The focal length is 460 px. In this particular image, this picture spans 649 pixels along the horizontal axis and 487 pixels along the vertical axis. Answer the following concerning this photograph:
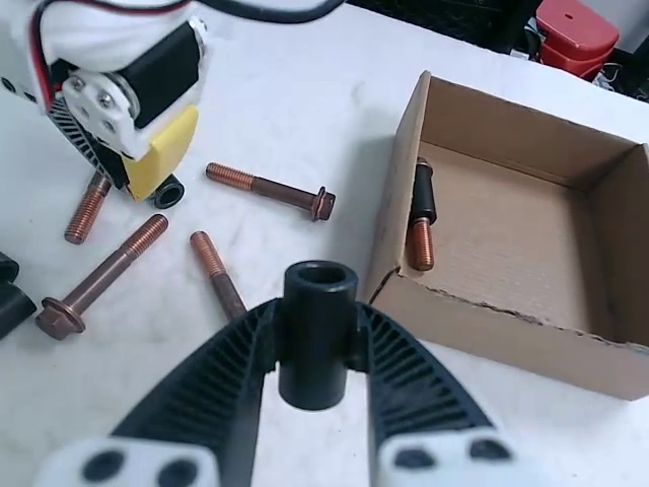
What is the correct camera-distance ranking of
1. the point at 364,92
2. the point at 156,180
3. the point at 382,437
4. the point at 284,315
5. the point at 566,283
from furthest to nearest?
1. the point at 364,92
2. the point at 566,283
3. the point at 156,180
4. the point at 284,315
5. the point at 382,437

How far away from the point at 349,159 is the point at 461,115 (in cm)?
7.8

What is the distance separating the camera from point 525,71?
1.358ft

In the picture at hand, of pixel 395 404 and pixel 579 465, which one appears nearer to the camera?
pixel 395 404

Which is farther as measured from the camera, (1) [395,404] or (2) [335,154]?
(2) [335,154]

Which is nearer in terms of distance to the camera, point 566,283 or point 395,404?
point 395,404

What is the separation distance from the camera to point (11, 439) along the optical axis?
17.2cm

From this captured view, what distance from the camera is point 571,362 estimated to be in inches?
8.73

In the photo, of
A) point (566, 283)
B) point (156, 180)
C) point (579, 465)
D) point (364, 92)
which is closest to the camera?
point (156, 180)

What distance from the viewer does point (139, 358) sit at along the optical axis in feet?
0.65

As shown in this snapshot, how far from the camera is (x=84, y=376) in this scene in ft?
0.62

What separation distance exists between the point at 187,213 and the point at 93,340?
0.08m

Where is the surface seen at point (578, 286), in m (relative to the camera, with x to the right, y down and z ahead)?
(0.148, 0.026, 0.278)

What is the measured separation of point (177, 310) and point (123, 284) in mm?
29

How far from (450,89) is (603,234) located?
13.8 cm

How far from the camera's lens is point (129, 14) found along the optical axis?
12.3 centimetres

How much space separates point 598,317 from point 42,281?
29.5 cm

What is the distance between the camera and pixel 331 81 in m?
0.34

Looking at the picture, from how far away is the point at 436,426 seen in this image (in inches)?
3.29

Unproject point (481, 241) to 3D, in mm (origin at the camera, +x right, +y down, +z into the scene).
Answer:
(90, -1, 281)

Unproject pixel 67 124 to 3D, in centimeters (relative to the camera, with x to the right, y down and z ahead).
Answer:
(-11.1, -5.0, 19.1)

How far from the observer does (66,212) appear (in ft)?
0.76

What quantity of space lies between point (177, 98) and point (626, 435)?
0.26m
